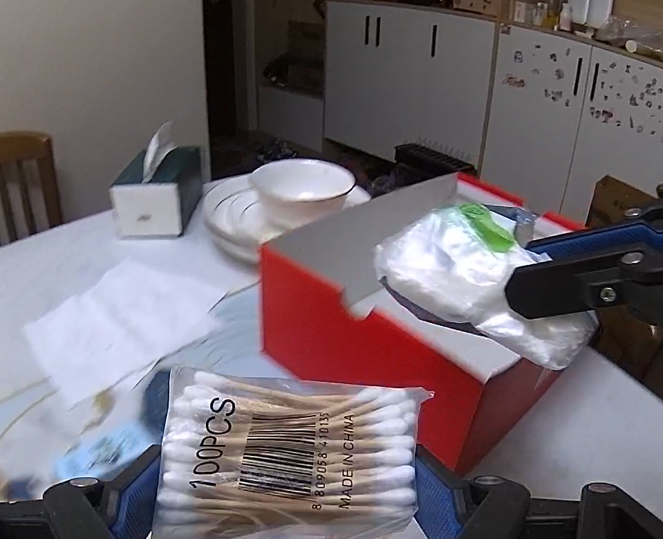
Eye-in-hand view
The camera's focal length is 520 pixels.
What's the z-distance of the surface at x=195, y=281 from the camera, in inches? 21.7
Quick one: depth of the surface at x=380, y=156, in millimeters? 2667
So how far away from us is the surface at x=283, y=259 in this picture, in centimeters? 38.6
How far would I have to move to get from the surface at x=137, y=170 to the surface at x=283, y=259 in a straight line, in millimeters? 346
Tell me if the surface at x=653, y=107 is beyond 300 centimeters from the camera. No.
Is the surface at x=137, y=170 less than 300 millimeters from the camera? No.
